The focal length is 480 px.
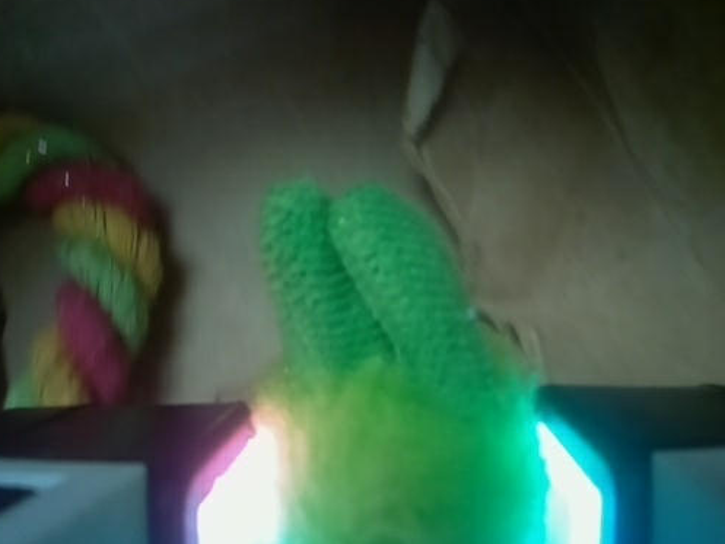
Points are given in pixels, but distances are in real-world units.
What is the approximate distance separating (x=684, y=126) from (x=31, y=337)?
0.162 meters

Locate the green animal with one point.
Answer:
(393, 419)

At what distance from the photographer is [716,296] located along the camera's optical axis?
112 mm

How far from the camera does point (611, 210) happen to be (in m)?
0.117

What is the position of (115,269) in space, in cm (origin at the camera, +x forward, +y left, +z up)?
(9.5, 4.9, 0.1)

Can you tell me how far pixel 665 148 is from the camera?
4.52 inches

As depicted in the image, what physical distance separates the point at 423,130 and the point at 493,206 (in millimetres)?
25

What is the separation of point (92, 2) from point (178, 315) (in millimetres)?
70

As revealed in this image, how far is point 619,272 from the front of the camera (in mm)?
114

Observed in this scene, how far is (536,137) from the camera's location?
116 mm

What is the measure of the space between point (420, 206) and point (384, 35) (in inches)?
1.83

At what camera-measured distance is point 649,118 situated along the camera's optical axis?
11.4cm

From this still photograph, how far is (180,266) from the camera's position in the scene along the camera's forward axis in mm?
113

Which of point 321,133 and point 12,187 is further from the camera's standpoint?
point 321,133

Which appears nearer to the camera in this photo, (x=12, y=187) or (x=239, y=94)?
(x=12, y=187)

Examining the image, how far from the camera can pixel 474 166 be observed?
0.365ft

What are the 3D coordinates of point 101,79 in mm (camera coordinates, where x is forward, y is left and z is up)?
(109, 61, 45)
